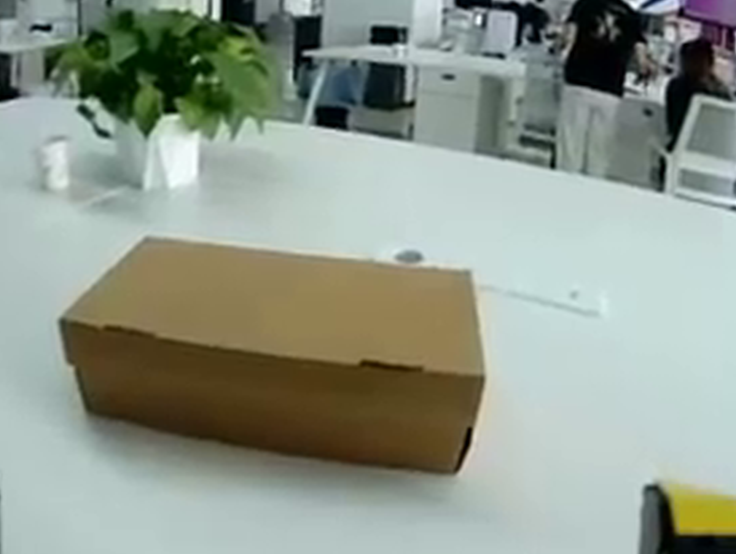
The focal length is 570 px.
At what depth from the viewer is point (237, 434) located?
0.394 m

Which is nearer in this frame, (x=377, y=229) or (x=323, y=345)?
(x=323, y=345)

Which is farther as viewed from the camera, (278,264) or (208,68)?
(208,68)

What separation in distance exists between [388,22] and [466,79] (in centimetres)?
270.8

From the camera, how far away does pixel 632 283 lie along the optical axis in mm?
686

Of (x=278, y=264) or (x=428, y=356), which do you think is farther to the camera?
(x=278, y=264)

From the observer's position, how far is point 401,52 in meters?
3.780

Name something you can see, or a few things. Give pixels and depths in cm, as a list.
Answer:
- shoe box [272, 348]: 36.0 cm
- plant [159, 92]: 74.4 cm

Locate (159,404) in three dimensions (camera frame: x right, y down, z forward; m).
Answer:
(-0.150, 0.097, 0.389)

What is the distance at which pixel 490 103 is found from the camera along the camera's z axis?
11.185ft

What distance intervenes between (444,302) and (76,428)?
0.301 meters

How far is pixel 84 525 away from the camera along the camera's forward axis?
307 millimetres

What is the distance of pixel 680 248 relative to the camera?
80.7cm

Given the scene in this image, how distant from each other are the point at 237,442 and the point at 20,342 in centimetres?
25.3

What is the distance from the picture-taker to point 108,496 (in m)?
0.334

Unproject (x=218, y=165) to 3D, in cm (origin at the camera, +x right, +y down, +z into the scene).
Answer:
(-27.9, -20.7, 102.2)

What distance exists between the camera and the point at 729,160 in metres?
2.334

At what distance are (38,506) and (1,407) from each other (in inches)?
4.78
